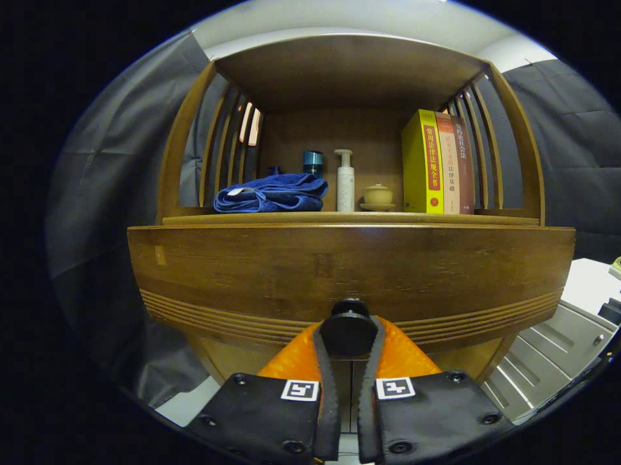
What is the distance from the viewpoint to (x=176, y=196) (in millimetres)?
296

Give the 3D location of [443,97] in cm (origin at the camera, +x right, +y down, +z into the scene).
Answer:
(33.7, -44.7, 38.2)

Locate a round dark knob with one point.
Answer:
[350,330]

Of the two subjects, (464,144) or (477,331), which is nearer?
(477,331)

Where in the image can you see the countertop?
(352,217)

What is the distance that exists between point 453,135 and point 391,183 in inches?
9.86

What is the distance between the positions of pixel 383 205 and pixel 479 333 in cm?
40.1

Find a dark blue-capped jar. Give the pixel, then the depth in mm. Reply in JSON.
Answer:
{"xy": [312, 161], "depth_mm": 560}

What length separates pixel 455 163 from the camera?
0.357 m

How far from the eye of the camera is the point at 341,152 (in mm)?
557

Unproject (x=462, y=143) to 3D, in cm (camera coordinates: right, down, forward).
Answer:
(32.9, -24.2, 35.0)

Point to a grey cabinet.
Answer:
(555,351)

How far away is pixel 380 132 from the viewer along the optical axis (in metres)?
0.571

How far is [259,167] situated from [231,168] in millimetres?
170

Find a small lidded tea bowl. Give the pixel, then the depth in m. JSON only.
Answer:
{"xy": [377, 196], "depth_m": 0.498}

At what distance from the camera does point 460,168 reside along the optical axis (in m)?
0.355

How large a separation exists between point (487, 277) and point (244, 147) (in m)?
0.627

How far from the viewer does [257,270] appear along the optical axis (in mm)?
181

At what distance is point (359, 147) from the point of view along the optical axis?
587 millimetres

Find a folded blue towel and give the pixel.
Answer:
(273, 194)

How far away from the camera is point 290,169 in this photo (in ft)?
2.057

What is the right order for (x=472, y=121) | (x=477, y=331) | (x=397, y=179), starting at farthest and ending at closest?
(x=397, y=179)
(x=472, y=121)
(x=477, y=331)

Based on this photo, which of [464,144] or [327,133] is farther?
[327,133]
